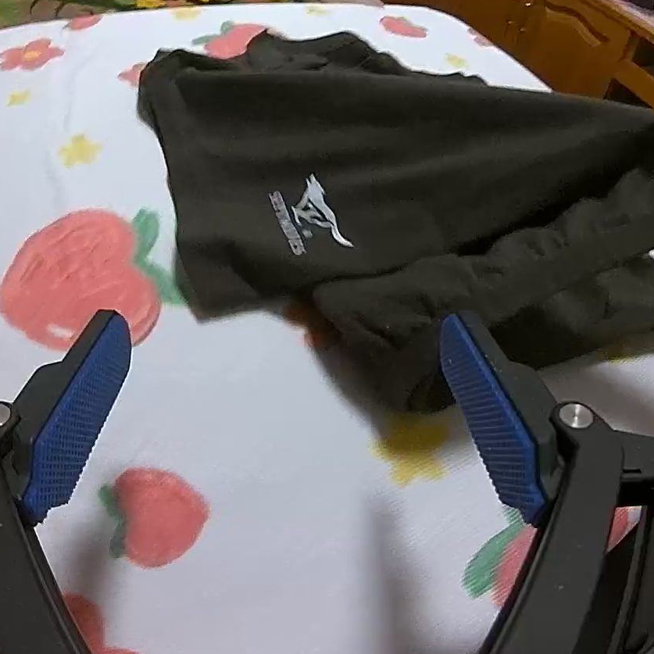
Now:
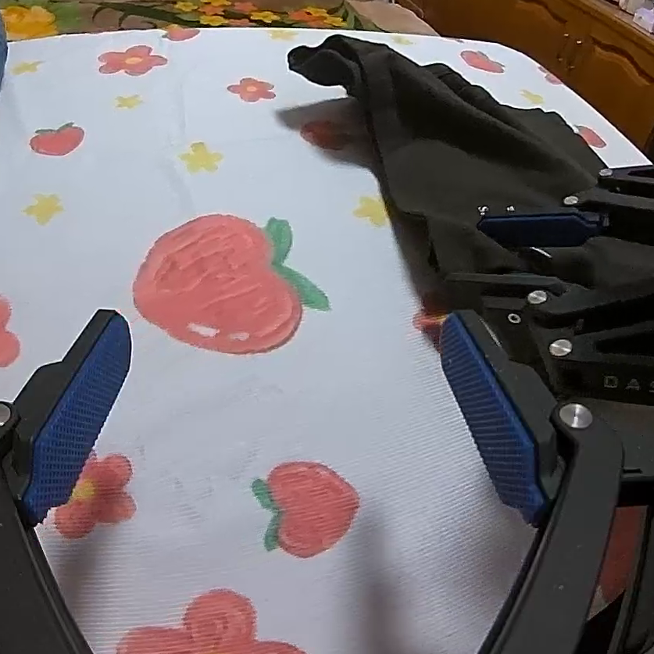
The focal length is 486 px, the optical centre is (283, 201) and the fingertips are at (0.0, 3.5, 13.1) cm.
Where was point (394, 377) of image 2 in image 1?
[276, 370]
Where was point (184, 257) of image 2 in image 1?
[50, 255]
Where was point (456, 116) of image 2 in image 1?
[353, 88]
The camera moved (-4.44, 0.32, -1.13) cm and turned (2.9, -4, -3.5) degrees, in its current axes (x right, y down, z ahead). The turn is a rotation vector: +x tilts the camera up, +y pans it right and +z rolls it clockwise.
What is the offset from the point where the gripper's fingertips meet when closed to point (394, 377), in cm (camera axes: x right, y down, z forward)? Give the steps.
Same point in image 1: (276, 370)
Lens distortion: too large to triangulate
Depth ~ 17.1 cm
Right of the camera ~ 4.2 cm
Down from the camera ~ 6.6 cm
Offset = (right, down, depth) - fingertips = (4.2, 6.6, 17.1) - (0.0, 3.5, 13.1) = (4.2, 3.1, 4.0) cm
Would the fingertips close on that exact spot? no
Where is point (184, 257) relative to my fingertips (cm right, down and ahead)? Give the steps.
Same point in image 1: (50, 255)
Lens distortion: too large to triangulate
Depth ~ 20.3 cm
Right of the camera = (x - centre x) * depth / focal length = (184 - 283) * 20.3 / 486 = -4.1 cm
Down from the camera = (y - centre y) * depth / focal length = (257 - 201) * 20.3 / 486 = 2.3 cm
Offset = (right, down, depth) - fingertips = (-4.1, 2.3, 20.3) - (0.0, 3.5, 13.1) = (-4.1, -1.2, 7.2) cm
Would the fingertips close on that exact spot? no
